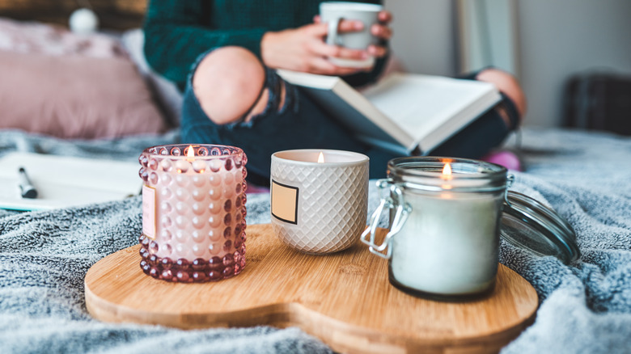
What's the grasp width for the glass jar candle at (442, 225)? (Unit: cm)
9.1
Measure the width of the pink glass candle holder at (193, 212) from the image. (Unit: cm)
7.7
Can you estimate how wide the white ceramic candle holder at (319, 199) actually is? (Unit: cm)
8.4
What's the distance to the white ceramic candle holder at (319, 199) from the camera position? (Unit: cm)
53.7
